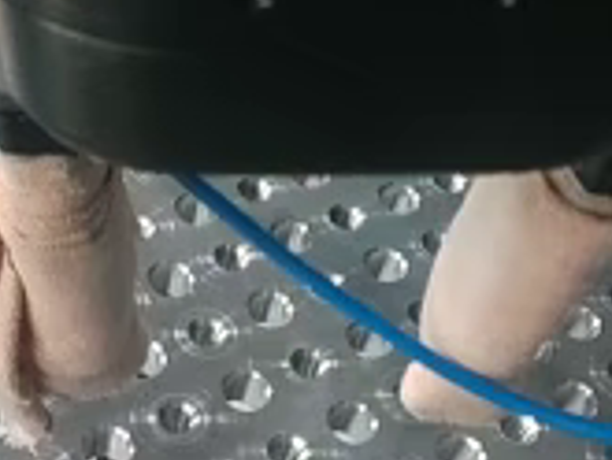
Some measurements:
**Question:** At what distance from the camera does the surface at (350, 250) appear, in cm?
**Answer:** 23.2cm

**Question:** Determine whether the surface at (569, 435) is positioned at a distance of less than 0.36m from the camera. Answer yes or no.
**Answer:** yes

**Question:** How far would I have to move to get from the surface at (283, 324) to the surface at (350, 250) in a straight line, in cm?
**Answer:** 2.5cm

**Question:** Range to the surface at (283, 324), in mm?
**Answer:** 216mm

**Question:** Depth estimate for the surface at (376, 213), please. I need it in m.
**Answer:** 0.240m

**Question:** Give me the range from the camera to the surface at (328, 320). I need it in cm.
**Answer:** 21.8cm

